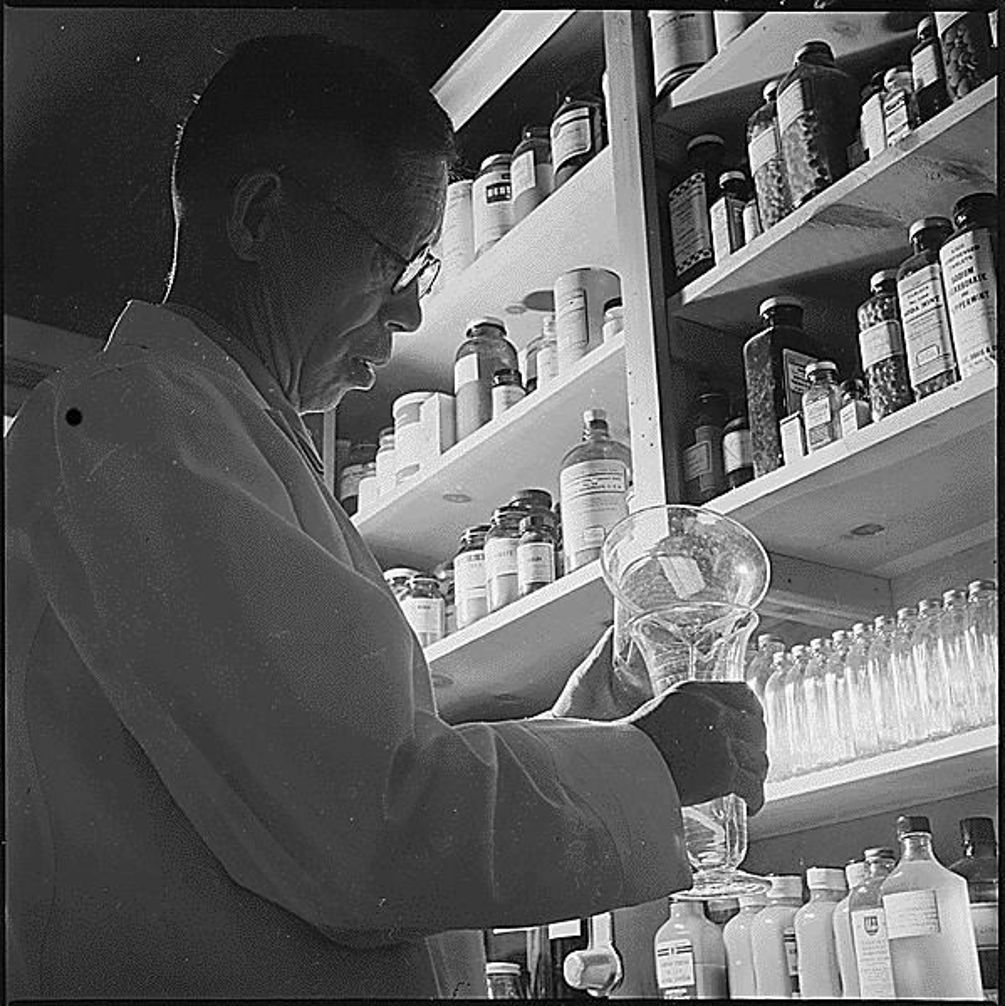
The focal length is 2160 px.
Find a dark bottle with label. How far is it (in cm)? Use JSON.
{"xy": [775, 376], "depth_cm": 232.2}
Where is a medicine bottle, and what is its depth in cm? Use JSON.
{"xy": [973, 282], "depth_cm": 208.3}
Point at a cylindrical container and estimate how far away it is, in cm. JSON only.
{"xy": [926, 309], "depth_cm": 213.8}
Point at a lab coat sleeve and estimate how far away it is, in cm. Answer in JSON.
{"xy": [316, 696], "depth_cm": 148.1}
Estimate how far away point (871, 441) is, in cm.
213.8
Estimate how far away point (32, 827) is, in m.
1.567
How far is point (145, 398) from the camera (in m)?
1.558
